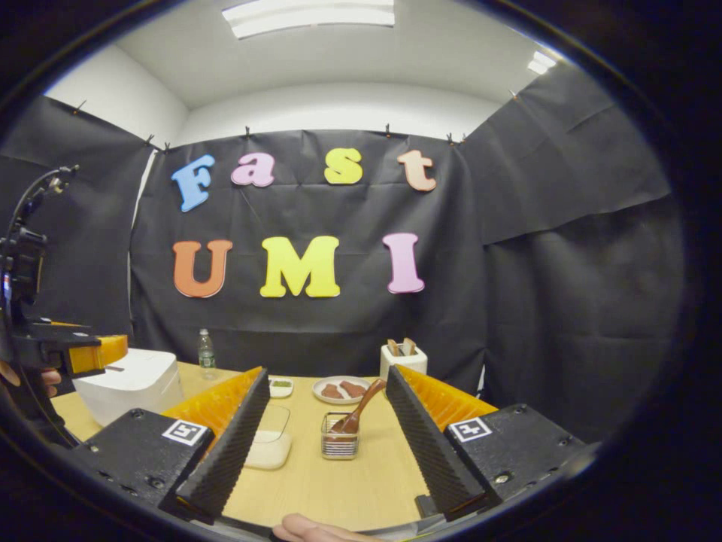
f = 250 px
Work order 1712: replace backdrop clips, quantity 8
Prompt: Of the surface at (x=357, y=149) and the point at (x=268, y=446), which one is farther from the camera?
Response: the surface at (x=357, y=149)

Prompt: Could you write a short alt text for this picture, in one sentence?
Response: A gripper's two jaws reach over a table of kitchen items in front of a black curtain with colorful letters.

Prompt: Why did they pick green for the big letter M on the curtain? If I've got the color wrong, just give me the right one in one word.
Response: Yellow

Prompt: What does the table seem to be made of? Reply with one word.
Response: Wood

Prompt: Tell me the distance between the camera and the chopstick holder at (x=338, y=445). No need to be exact. Say it as you would aloud.
Response: thirty-six centimetres

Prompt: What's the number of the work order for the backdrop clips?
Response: Work order 1712

